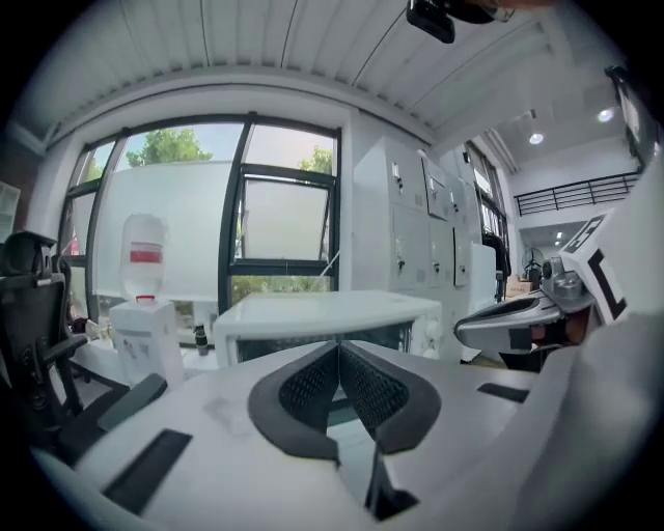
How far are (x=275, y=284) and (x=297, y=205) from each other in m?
0.737

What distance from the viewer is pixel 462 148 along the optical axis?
1.954 meters

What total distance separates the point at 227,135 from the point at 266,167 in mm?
582

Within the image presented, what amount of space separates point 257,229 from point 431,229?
1344 mm

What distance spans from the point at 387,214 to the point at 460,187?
909mm

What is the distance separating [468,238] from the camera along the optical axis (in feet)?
3.354

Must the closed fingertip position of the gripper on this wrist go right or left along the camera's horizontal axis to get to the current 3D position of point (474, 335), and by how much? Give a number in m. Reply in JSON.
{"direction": "right", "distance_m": 0.127}

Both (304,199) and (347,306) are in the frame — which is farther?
(304,199)

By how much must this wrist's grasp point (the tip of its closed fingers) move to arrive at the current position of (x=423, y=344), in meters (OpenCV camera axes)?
(0.174, 0.113, 0.171)

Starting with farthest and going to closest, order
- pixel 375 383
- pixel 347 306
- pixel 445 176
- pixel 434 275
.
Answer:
pixel 445 176 > pixel 434 275 > pixel 347 306 > pixel 375 383

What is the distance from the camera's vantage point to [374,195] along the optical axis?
0.874 metres

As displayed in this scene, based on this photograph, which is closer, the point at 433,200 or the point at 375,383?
the point at 375,383

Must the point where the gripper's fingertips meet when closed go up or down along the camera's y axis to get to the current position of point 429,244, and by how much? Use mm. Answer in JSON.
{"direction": "up", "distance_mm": 178}

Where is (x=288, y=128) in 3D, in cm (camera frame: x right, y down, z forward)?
(-48.4, -140.8, 126.4)

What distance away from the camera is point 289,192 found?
4.370 ft

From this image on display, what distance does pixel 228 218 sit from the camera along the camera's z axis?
1033 mm

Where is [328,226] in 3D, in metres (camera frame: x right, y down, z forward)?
(-0.074, -0.364, 1.445)

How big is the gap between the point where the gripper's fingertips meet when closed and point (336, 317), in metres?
0.118

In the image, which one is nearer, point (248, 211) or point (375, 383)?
point (375, 383)

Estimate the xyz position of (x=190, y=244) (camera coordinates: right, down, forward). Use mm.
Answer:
(-1149, -166, 966)

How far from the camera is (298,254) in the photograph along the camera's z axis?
1.410m

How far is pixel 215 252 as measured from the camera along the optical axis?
1.041 meters

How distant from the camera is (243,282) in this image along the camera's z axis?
1185mm

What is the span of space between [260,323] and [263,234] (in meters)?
1.287

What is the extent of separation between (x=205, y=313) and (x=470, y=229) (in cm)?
237.3

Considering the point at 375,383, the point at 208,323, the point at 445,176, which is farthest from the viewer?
the point at 208,323

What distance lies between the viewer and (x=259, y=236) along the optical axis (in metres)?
1.293
